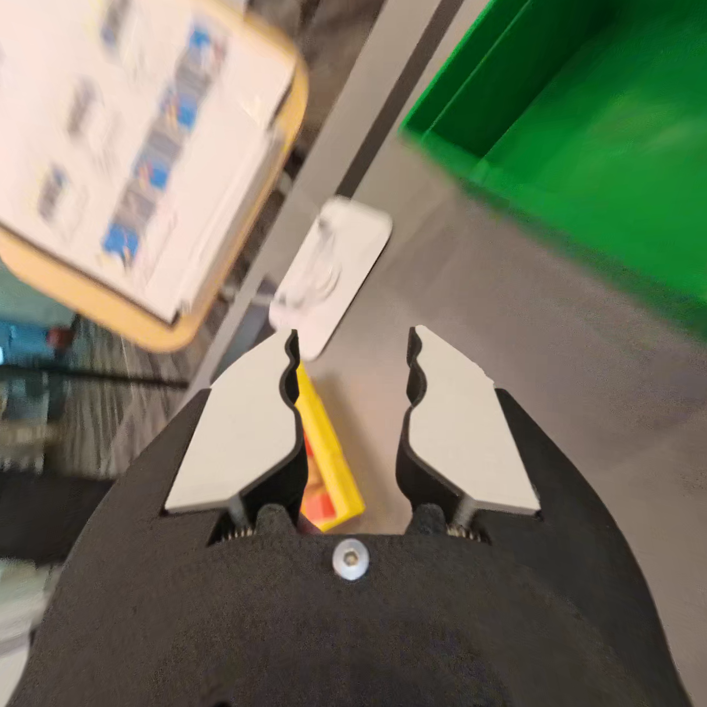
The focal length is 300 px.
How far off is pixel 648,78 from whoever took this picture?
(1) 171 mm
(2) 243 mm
(2)
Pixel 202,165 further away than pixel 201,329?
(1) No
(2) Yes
(1)
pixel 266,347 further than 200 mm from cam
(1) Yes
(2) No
(2)
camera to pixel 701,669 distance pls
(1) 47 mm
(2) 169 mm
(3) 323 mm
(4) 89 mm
(2)
